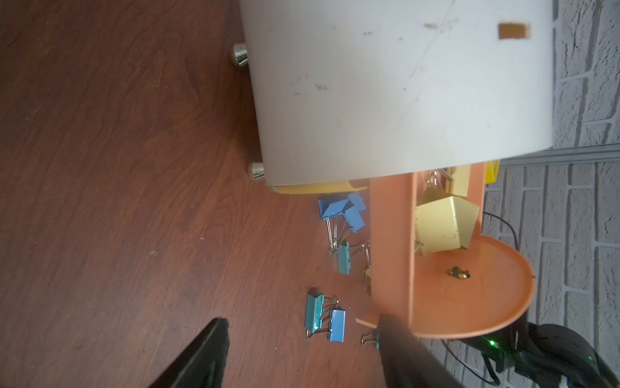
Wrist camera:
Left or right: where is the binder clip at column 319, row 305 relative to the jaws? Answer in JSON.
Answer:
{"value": "right"}
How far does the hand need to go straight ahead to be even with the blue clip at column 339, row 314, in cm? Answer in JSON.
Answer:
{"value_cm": 19.5}
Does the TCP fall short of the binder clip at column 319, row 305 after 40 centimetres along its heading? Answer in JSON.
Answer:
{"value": false}
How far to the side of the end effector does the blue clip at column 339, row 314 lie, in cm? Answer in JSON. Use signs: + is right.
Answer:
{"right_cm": 5.9}
